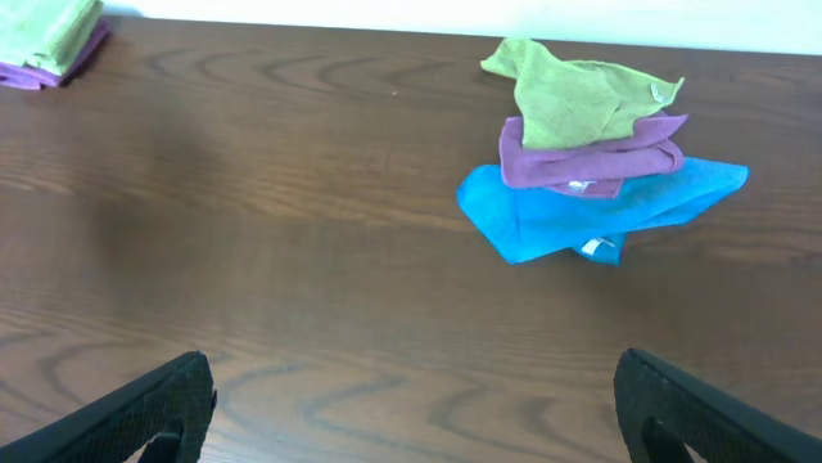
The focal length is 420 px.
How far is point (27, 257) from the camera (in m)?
0.529
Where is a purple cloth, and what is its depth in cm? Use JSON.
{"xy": [583, 171], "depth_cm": 49.0}
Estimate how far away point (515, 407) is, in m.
0.432
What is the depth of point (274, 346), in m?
0.470
